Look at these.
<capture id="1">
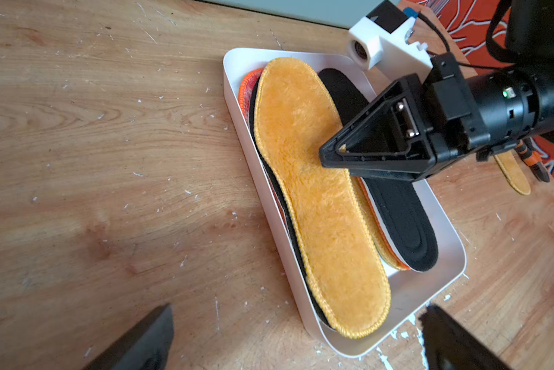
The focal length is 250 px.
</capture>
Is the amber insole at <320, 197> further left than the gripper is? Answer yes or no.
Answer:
no
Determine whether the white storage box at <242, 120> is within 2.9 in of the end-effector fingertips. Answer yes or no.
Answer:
no
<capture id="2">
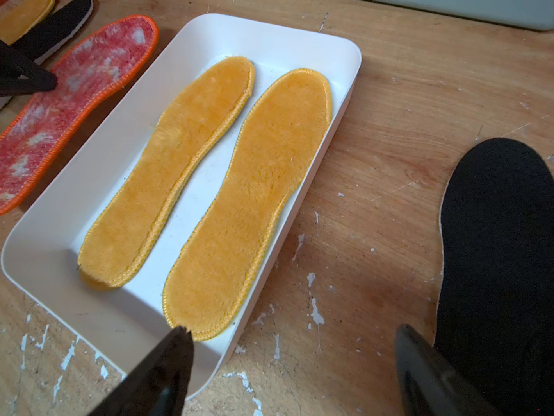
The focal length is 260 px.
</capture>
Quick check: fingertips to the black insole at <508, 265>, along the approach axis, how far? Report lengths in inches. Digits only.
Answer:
2.8
